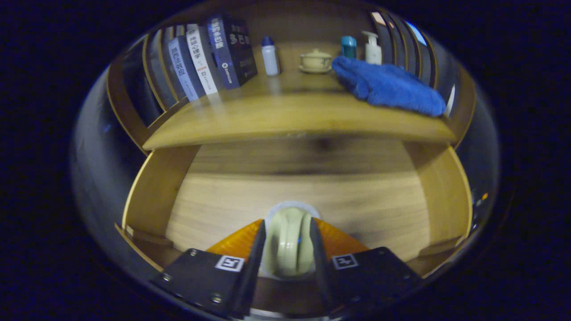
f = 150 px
<question>From the viewpoint of this shot, is the spot at pixel [209, 117] under 40 centimeters away?</question>
<answer>Yes.</answer>
<question>The spot at pixel [352, 81]: less than 6.5 centimeters from camera?</question>
<answer>No.</answer>
<question>Give a pixel on the blue towel, and its distance along the optical axis in cm.</question>
<answer>[386, 87], 12.7 centimeters</answer>
